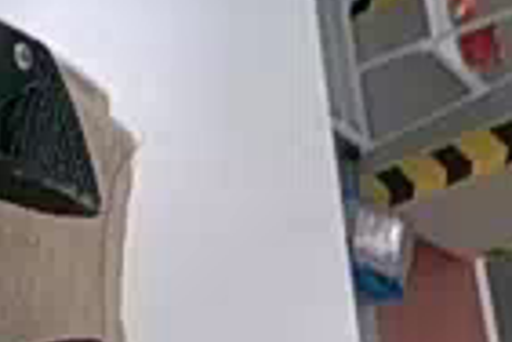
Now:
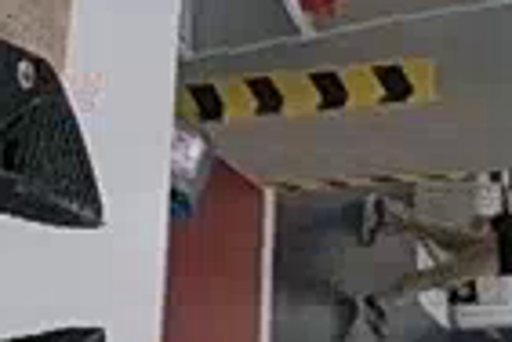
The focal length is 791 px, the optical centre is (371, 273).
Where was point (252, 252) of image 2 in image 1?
[473, 327]
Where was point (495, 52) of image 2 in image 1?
out of view
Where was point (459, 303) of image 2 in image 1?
out of view
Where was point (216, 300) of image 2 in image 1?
out of view
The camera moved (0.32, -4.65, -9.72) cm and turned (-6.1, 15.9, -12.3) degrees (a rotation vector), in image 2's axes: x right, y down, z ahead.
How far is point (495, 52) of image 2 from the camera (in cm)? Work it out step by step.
Match in image 1: out of view, so can't triangulate
Depth by eye ≈ 212.7 cm
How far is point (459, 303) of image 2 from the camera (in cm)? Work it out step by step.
Match in image 1: out of view, so can't triangulate
Depth by eye ≈ 909.5 cm
